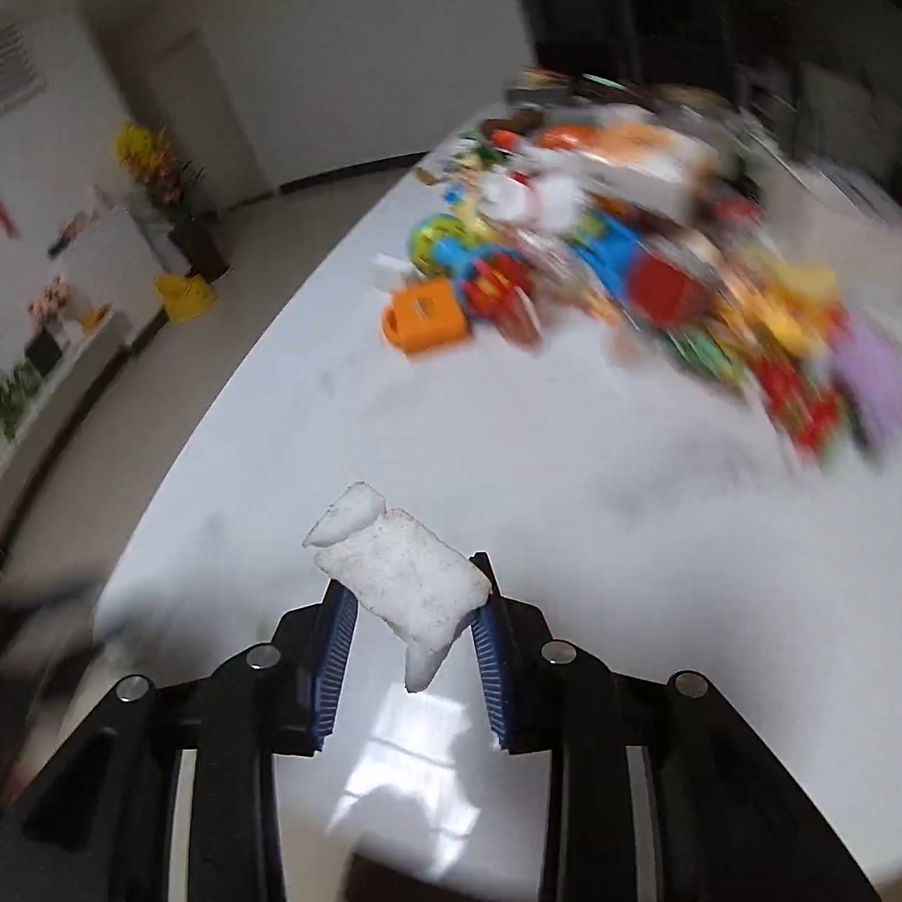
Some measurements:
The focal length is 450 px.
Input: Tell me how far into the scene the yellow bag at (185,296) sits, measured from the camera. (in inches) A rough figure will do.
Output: About 87 inches from the camera.
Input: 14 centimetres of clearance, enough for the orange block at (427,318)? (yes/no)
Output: Yes
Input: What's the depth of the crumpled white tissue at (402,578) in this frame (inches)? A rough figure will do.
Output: 4 inches, roughly.
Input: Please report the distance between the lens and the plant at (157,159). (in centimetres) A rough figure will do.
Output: That's 186 centimetres.
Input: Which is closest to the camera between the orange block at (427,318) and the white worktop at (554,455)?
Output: The white worktop is closer.
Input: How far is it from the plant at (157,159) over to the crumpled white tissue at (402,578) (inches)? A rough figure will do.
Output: The distance is about 117 inches.
